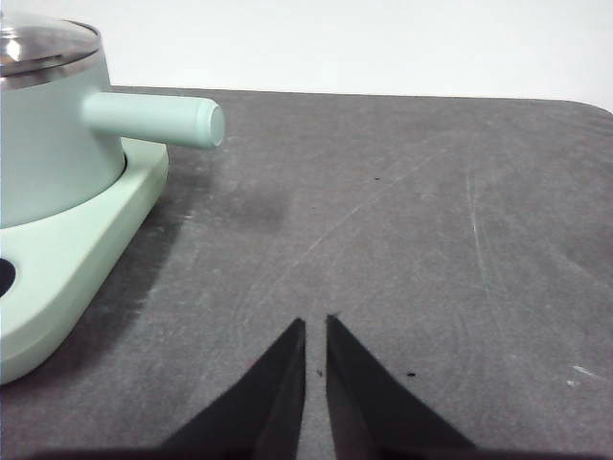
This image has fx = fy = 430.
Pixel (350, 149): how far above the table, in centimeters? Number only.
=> 0.0
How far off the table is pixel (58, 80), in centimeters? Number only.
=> 13.4
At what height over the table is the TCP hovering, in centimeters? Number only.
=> 11.4
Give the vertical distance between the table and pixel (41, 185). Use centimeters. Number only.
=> 7.7
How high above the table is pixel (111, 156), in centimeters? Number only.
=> 7.5
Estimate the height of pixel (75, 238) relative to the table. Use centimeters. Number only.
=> 5.4
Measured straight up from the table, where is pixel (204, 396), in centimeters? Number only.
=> 0.0
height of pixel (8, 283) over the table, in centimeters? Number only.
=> 5.5
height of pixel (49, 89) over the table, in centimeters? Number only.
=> 13.0
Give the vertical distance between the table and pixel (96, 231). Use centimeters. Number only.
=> 5.4
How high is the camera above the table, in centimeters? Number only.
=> 20.8
